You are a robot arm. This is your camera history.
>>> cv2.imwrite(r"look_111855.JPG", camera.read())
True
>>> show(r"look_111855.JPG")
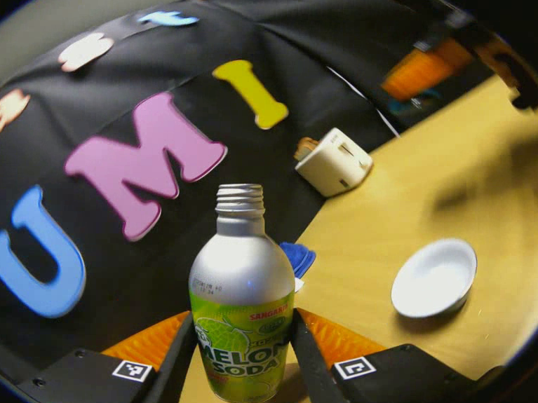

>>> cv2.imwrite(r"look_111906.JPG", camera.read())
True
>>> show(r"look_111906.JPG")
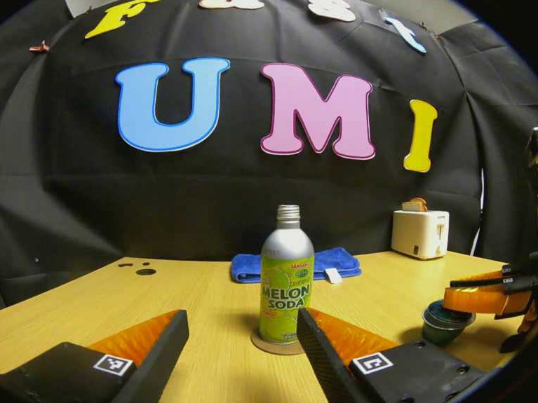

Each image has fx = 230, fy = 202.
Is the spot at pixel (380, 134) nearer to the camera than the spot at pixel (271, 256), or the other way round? the spot at pixel (271, 256)
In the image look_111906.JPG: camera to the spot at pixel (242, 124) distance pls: roughly 0.530 metres
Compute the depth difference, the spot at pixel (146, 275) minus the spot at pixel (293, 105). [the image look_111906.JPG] roughly -0.095 metres
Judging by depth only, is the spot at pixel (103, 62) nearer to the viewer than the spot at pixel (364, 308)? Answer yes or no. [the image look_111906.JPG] no
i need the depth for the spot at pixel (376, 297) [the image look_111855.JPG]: roughly 0.235 metres
